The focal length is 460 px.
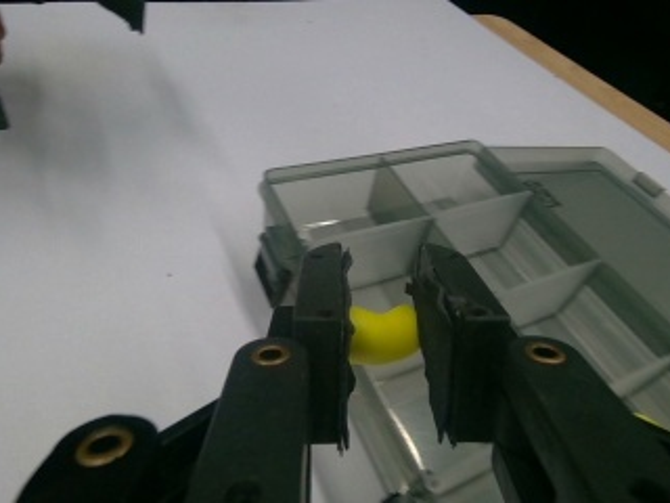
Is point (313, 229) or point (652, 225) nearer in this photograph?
point (313, 229)

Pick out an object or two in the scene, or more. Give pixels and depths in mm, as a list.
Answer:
- box (482,210): 225 mm

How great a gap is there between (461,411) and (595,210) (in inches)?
10.56

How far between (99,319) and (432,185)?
0.607 feet

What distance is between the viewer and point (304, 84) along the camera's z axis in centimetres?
36.3

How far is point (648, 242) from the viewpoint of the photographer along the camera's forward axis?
0.920 feet

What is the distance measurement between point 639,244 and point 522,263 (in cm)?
9.0

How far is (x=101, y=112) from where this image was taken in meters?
0.301

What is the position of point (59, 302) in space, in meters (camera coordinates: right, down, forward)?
(-0.122, 0.023, 0.201)

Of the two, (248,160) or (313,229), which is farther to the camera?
(248,160)

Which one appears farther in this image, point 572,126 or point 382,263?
point 572,126

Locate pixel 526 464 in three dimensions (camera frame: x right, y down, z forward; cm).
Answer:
(2.7, 3.0, 6.4)

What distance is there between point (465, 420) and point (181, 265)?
179 mm

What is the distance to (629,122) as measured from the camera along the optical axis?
1.442 ft

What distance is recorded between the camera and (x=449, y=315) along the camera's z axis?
3.04 inches

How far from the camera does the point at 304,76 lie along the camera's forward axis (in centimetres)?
37.1

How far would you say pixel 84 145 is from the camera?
0.276 metres

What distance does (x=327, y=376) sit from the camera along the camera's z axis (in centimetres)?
7.4
